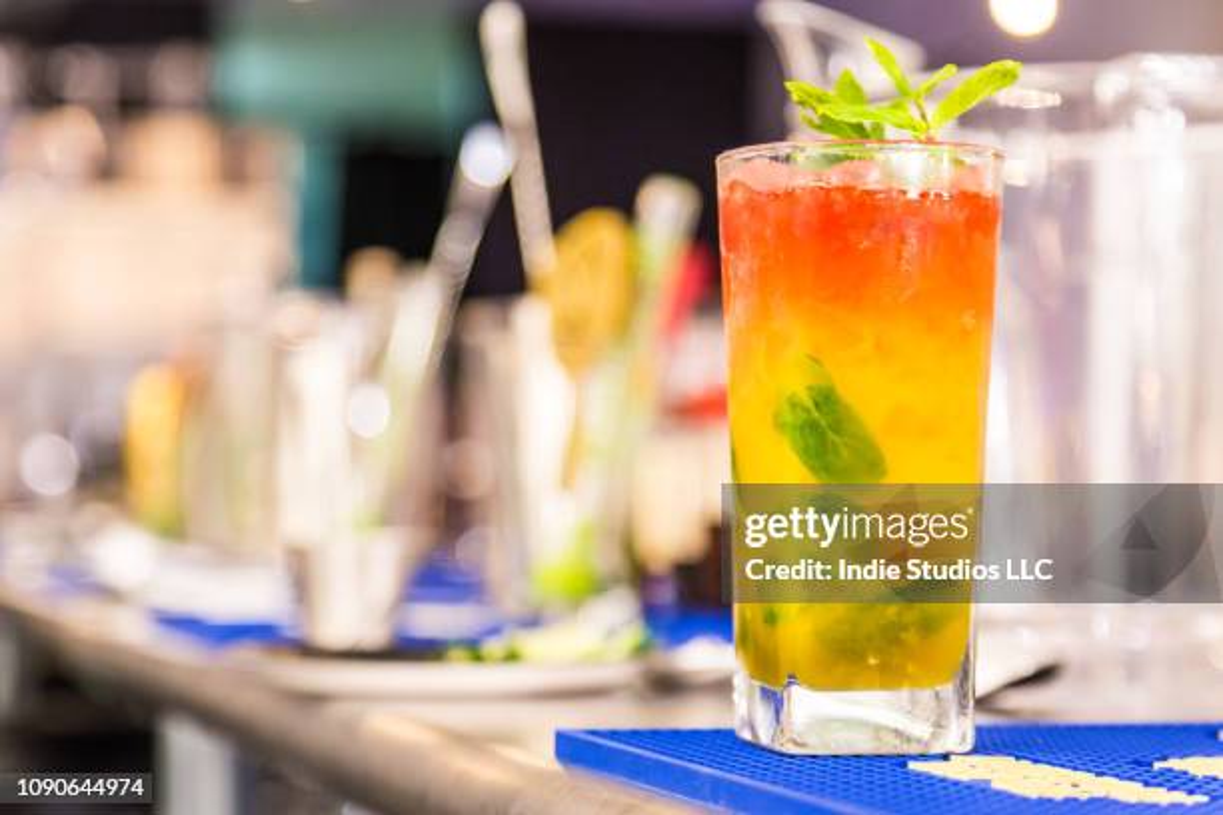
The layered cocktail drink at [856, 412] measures 6 cm across.
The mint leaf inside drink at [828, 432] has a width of 2 cm.
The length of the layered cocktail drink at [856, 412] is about 15 cm.
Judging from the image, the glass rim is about 7 cm long.
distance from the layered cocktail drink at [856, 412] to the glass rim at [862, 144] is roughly 7 cm
